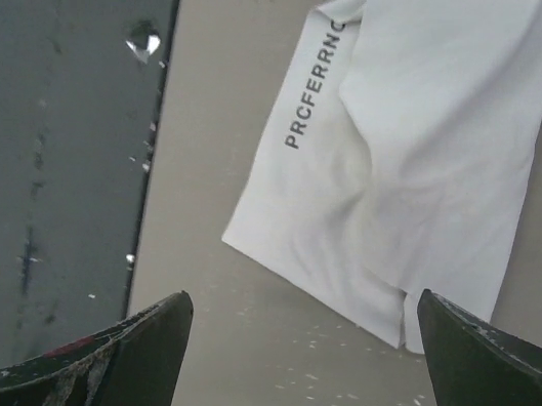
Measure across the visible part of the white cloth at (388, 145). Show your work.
True size ≈ 14.2 cm
Endpoints: (273, 110), (525, 188)
Size in pixels = √((525 − 273)² + (188 − 110)²) = 264 px
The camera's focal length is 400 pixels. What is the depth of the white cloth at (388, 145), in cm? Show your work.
Depth = focal length × true size ÷ size in pixels = 400 × 14.2 ÷ 264 = 21.5 cm
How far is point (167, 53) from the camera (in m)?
0.218
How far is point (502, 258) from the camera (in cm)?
21.8
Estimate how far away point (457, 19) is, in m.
0.206
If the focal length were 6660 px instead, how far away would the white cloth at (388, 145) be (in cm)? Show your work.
Depth = focal length × true size ÷ size in pixels = 6660 × 14.2 ÷ 264 = 358.2 cm
